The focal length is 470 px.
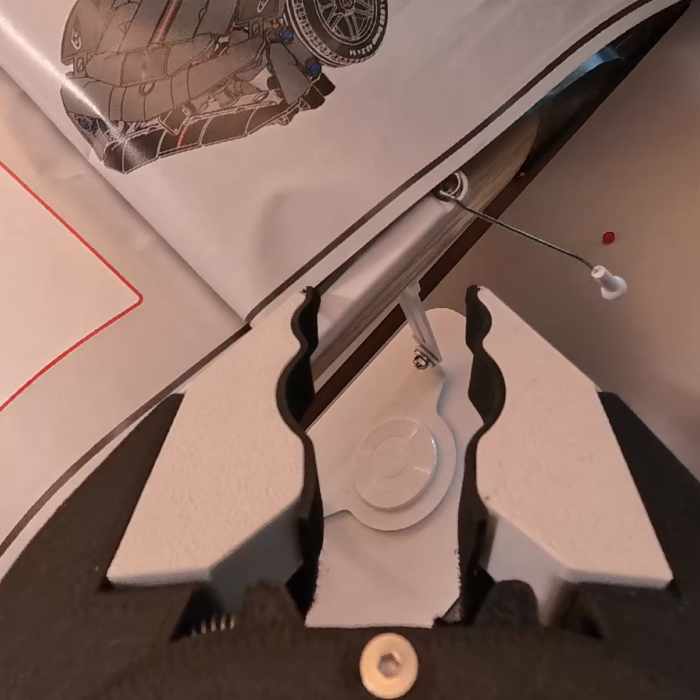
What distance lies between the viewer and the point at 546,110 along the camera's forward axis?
37.8cm

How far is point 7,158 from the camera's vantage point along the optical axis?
15.8 cm

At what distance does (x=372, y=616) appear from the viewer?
27.3 centimetres

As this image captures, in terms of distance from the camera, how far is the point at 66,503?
7.6cm

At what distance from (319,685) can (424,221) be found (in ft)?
0.45

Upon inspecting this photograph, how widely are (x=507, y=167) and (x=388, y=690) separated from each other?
18.0 cm

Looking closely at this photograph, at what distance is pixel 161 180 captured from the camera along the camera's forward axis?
0.494ft

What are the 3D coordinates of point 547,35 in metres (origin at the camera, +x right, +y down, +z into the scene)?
(0.064, -0.100, 0.140)

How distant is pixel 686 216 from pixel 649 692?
1.120 ft

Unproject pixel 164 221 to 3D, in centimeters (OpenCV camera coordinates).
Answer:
(-5.7, -4.1, 15.4)

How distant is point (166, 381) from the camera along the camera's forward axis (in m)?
0.15

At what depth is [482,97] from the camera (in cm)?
14.4

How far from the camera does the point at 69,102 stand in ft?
0.51

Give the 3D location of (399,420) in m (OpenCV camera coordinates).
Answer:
(0.038, 0.047, 0.324)

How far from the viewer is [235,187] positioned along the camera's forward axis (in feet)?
0.48
